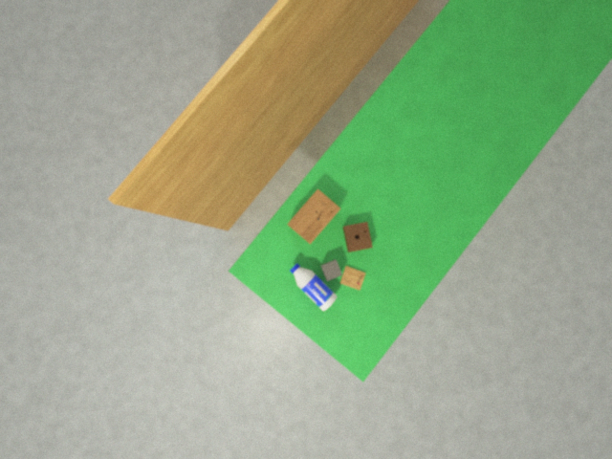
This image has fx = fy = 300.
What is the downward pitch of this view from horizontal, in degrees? ~86°.
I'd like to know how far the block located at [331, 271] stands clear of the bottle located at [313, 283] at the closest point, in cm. ~1.1 cm.
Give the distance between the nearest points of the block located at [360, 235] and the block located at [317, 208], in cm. ~3.9 cm.
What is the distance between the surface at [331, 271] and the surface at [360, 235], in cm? ~12.8 cm.
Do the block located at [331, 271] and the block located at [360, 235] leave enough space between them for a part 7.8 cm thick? No.
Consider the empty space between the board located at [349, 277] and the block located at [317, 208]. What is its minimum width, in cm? ~12.0 cm.
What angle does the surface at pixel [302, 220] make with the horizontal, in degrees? ~0°.
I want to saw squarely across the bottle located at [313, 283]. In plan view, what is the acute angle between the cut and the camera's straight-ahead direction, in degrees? ~45°.
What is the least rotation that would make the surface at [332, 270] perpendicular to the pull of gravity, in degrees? ~0°.
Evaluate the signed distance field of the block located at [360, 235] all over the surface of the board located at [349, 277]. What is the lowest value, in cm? ~4.0 cm.
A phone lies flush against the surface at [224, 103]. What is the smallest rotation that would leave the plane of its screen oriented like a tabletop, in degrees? ~90°.
